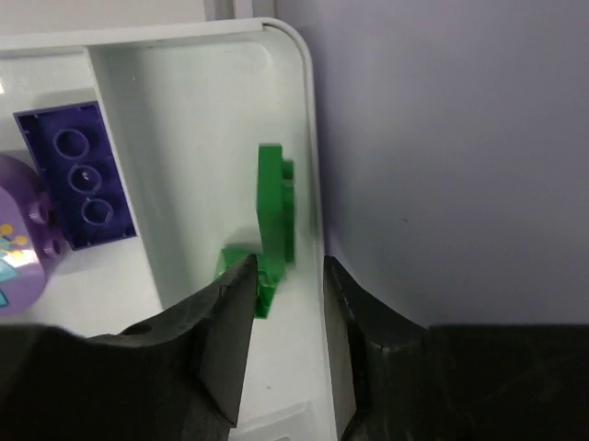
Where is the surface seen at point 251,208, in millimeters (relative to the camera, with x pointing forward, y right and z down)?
(195, -27, -6)

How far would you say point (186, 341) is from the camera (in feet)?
0.22

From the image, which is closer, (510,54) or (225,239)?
(510,54)

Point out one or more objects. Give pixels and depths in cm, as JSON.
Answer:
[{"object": "dark purple brick", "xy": [79, 175], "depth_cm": 15.7}, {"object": "green lego", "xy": [274, 217], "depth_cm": 15.9}]

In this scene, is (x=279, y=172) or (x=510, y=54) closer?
(x=510, y=54)

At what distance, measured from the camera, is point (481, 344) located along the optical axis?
0.03 meters

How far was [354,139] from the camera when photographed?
0.14 metres

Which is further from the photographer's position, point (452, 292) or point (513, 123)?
point (452, 292)

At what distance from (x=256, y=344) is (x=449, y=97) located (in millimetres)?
198

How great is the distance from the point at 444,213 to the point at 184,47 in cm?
12.9

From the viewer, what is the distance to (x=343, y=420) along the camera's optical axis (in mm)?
87

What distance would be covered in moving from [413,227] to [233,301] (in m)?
0.06

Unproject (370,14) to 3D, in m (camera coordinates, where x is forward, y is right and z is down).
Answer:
(0.116, 0.022, -0.066)

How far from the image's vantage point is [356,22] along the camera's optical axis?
124mm

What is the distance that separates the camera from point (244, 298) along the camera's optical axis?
12.7 centimetres

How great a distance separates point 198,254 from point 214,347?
0.12 meters

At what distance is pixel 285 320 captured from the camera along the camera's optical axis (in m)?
0.24

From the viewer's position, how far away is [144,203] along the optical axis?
17.0cm
